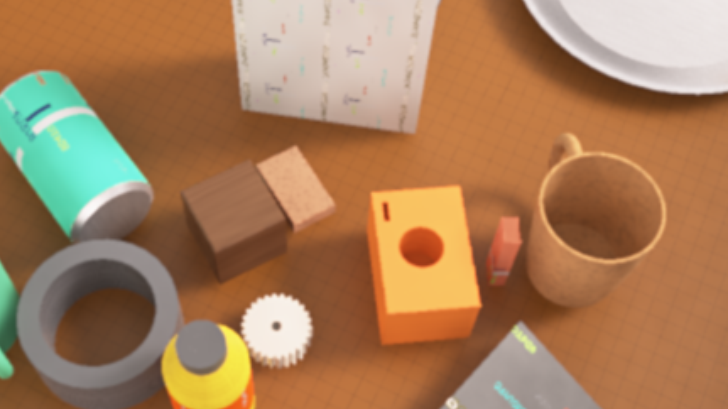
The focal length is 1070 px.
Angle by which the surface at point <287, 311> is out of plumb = 90 deg
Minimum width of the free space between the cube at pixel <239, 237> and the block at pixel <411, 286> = 6 centimeters
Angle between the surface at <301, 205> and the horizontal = 0 deg
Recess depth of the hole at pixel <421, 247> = 4 centimeters
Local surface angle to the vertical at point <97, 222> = 1 deg
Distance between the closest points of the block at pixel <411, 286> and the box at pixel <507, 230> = 2 centimeters
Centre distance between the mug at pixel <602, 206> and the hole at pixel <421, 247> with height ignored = 11 centimeters
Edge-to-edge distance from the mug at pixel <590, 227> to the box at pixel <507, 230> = 1 centimeter
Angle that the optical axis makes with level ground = 61 deg
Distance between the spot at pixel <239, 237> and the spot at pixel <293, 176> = 9 centimeters
